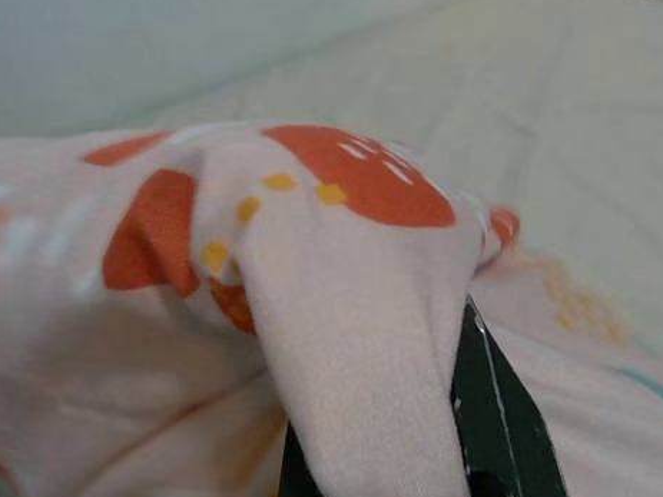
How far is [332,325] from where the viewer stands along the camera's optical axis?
7.0cm

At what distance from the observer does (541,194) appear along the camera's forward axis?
1.851ft

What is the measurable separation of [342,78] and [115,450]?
72.6cm

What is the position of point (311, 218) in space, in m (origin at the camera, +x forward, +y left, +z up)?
(0.082, 0.003, 0.004)

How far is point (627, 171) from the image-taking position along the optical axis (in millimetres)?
559

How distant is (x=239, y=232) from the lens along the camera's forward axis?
86 mm

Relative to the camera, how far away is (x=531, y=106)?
667mm

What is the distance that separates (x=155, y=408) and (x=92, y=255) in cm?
3.8

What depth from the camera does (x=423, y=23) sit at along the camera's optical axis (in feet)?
2.83

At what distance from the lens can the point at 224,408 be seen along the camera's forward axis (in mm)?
115

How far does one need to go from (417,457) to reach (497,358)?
0.72 inches

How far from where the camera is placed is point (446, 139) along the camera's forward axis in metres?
0.66

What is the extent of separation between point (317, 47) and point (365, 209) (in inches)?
33.41

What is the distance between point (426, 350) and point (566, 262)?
47.2cm

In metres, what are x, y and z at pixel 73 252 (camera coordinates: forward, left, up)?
(0.120, 0.052, -0.001)

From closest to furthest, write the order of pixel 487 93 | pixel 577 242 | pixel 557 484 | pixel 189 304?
pixel 557 484, pixel 189 304, pixel 577 242, pixel 487 93

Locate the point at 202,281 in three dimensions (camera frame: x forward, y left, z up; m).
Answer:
(0.093, 0.020, -0.005)

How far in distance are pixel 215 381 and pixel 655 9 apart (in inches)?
34.49

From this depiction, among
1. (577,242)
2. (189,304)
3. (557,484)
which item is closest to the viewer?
(557,484)

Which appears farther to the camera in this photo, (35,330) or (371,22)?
(371,22)

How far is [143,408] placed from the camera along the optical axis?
0.13m

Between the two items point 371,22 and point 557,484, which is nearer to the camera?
point 557,484

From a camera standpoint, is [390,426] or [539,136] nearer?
[390,426]
